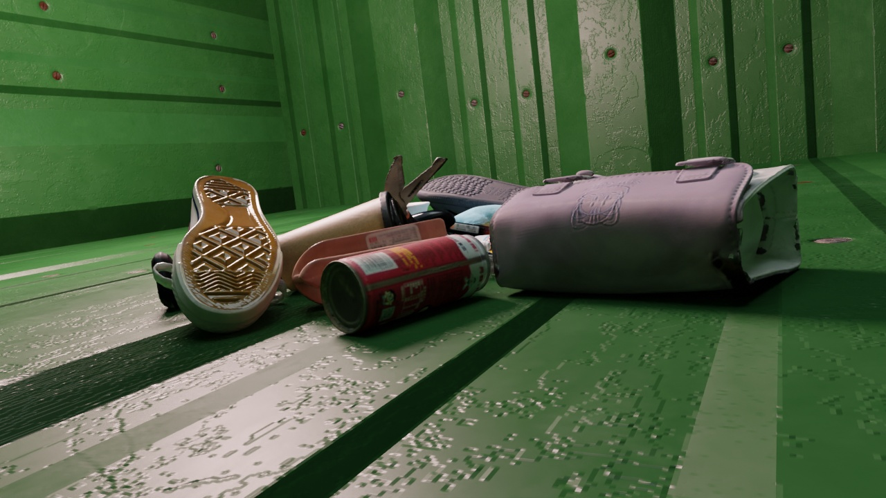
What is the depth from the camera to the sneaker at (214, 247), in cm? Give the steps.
Edges: (217, 175), (217, 333)
Real span across the view ≈ 14.6 cm
Apparent span = 333 − 175 = 158 px
Focal length ≈ 640 px
Depth = focal length × real span / apparent span = 640 × 14.6 / 158 = 59.1 cm
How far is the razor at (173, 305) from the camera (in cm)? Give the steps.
Edges: (150, 263), (287, 295)
Real span across the view ≈ 15.3 cm
Apparent span = √((287 − 150)² + (295 − 263)²) = 141 px
Depth = focal length × real span / apparent span = 640 × 15.3 / 141 = 69.4 cm
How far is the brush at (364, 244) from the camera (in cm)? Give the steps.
Edges: (302, 295), (442, 218)
Real span across the view ≈ 14.1 cm
Apparent span = √((442 − 302)² + (295 − 218)²) = 160 px
Depth = focal length × real span / apparent span = 640 × 14.1 / 160 = 56.4 cm
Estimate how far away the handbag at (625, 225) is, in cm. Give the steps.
Edges: (489, 237), (797, 217)
Real span across the view ≈ 24.3 cm
Apparent span = √((797 − 489)² + (237 − 217)²) = 309 px
Depth = focal length × real span / apparent span = 640 × 24.3 / 309 = 50.3 cm
